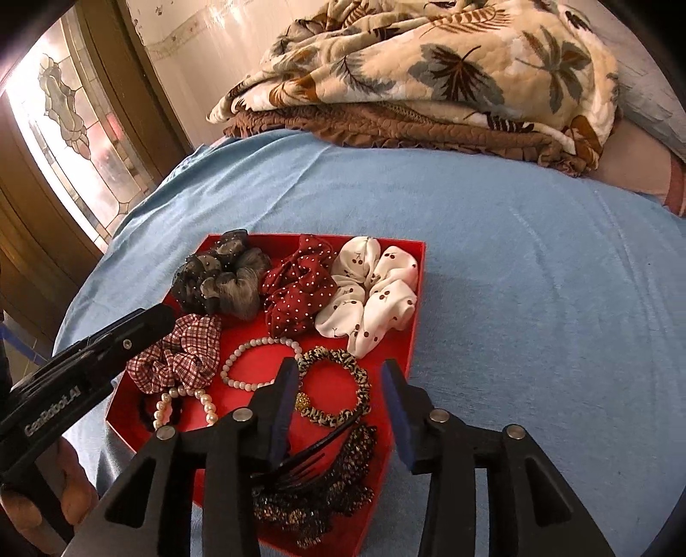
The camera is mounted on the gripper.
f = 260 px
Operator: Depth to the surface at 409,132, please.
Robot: Looks like 36.5 centimeters.
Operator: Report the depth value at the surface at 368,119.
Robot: It's about 39.6 centimeters away.
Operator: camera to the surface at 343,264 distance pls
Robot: 20.5 centimeters, roughly.
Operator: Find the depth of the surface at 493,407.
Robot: 14.9 centimeters from the camera.
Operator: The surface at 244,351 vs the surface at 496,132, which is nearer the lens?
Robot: I'd say the surface at 244,351.
